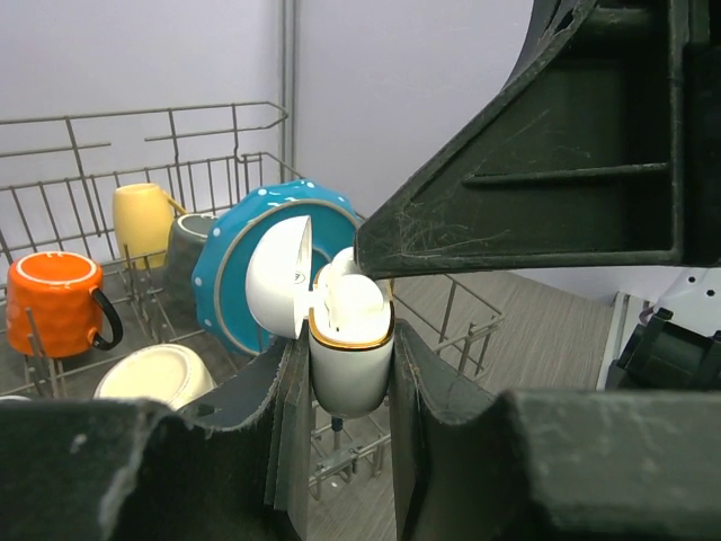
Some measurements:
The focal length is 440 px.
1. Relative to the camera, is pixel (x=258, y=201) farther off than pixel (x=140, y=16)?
No.
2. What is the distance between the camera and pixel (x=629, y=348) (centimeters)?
45.4
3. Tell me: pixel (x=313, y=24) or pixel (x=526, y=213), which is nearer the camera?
pixel (x=526, y=213)
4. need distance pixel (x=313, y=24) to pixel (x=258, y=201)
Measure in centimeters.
62.1
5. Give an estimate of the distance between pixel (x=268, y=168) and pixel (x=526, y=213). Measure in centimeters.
91.3
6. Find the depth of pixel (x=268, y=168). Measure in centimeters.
96.9
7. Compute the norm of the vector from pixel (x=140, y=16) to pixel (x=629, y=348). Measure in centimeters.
77.4
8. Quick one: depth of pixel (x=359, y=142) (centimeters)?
89.8
